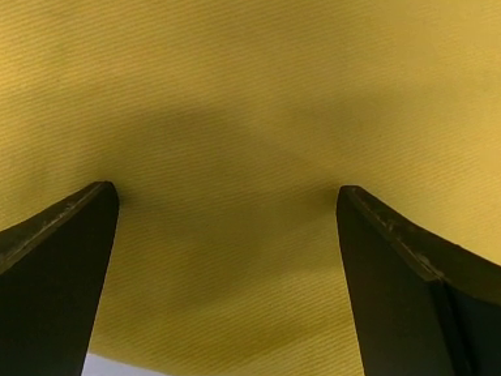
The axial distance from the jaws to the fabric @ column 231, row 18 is 1 inch.
